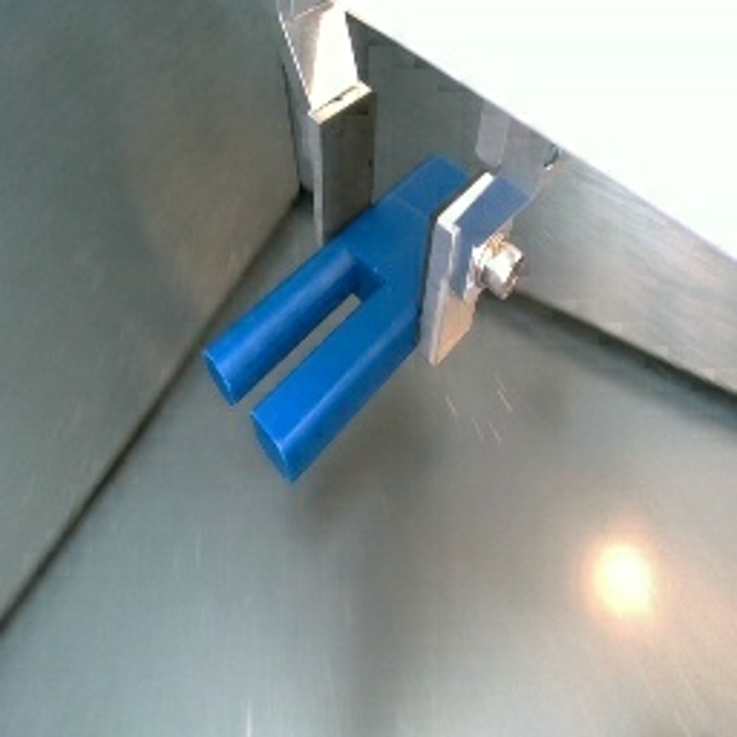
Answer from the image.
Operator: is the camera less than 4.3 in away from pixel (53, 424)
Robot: No
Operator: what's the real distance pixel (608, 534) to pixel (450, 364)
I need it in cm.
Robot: About 8.2 cm
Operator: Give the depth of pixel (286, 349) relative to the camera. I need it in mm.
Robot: About 148 mm
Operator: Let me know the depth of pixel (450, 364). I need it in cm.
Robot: About 20.8 cm
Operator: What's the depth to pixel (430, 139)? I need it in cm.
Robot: About 22.1 cm
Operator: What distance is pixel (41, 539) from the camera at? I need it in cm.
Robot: About 16.0 cm
